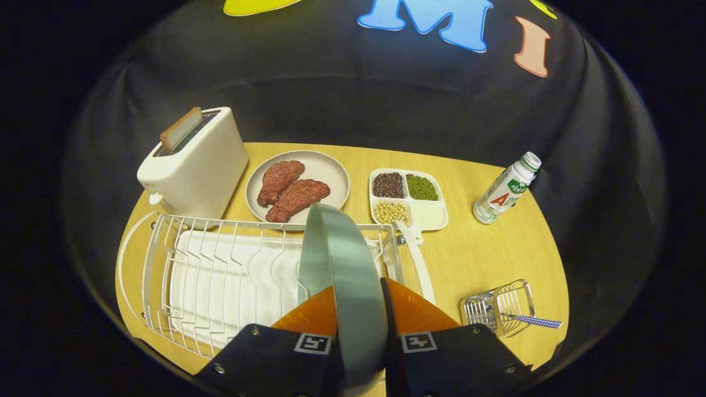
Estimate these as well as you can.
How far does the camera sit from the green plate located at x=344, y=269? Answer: 9.4 cm
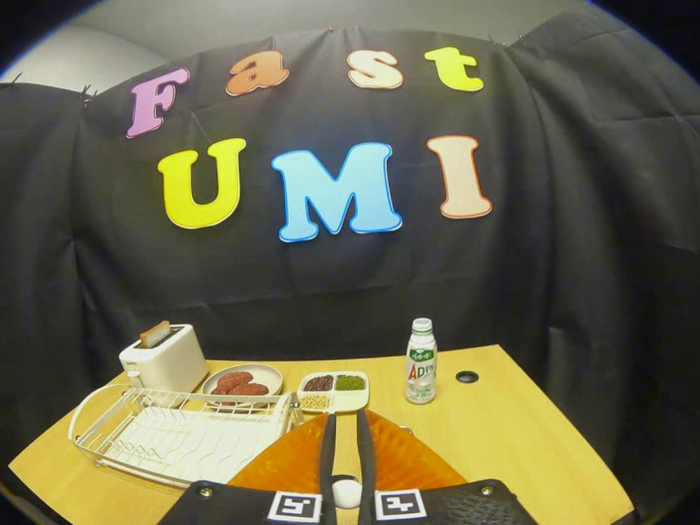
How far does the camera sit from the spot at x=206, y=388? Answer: 59.0 cm
